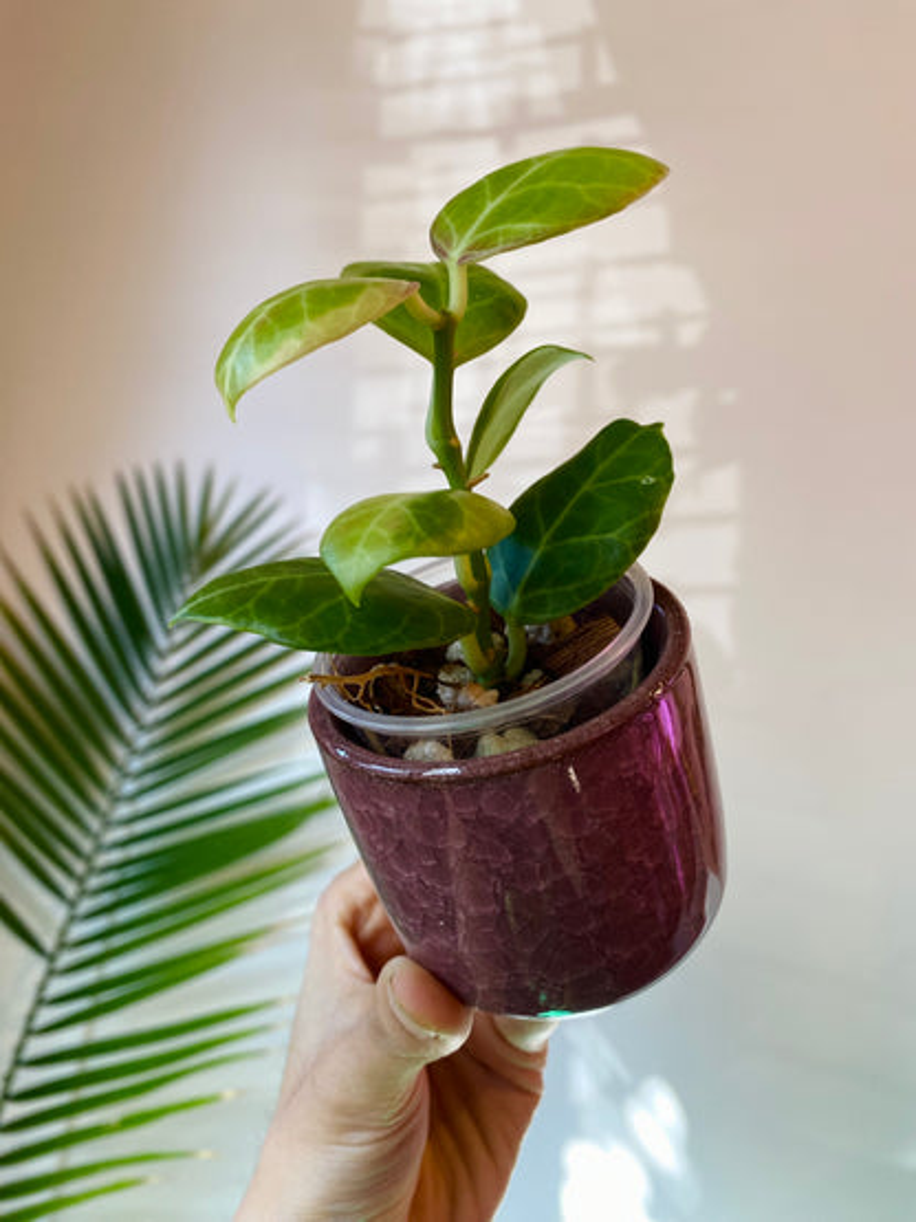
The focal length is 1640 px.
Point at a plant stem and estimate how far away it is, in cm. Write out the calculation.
Location: (459, 478)
Endpoints: (450, 263), (485, 685)
Size in pixels = sqrt((485 - 450)^2 + (685 - 263)^2) = 423 px
Real size ≈ 8.7 cm
Distance = focal length * real size / size in pixels = 1640 * 8.7 / 423 = 33.7 cm
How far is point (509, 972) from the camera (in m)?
0.349
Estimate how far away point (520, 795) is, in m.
0.322
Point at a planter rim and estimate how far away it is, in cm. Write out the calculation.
Location: (542, 747)
Endpoints: (353, 765), (683, 663)
Size in pixels = sqrt((683 - 353)^2 + (765 - 663)^2) = 345 px
Real size ≈ 7.0 cm
Distance = focal length * real size / size in pixels = 1640 * 7.0 / 345 = 33.3 cm
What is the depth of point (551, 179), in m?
0.315
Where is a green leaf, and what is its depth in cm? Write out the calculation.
Location: (329, 611)
Endpoints: (190, 597), (472, 622)
Size in pixels = sqrt((472 - 190)^2 + (622 - 597)^2) = 283 px
Real size ≈ 5.7 cm
Distance = focal length * real size / size in pixels = 1640 * 5.7 / 283 = 33.0 cm
